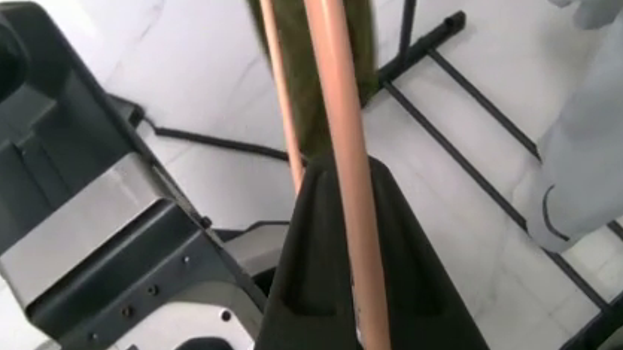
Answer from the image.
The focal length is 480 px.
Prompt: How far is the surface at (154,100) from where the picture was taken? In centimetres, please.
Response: about 122.8 centimetres

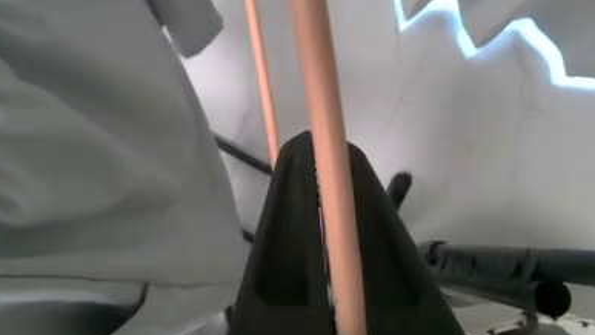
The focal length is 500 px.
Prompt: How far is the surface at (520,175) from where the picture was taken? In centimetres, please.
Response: about 113.5 centimetres

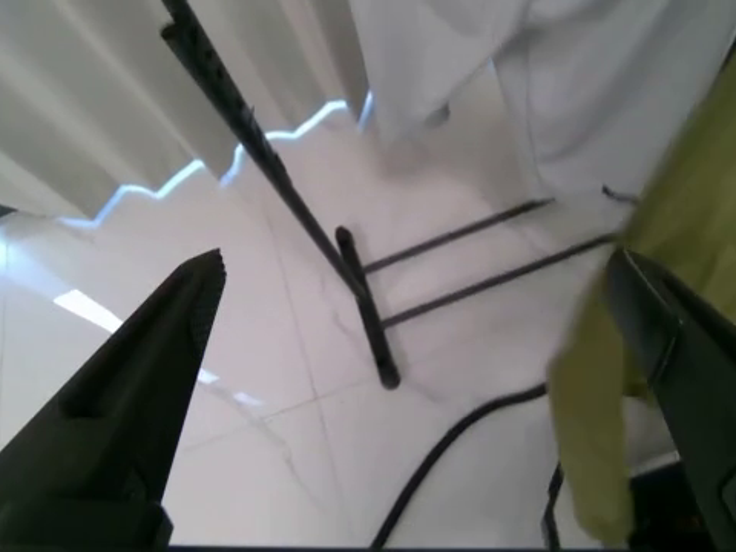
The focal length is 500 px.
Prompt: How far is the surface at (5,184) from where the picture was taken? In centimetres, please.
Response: about 129.9 centimetres

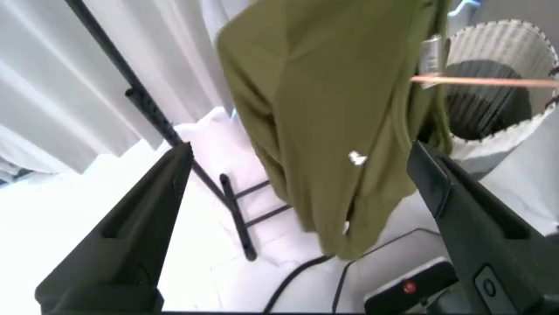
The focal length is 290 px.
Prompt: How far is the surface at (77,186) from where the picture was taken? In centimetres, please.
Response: about 139.3 centimetres

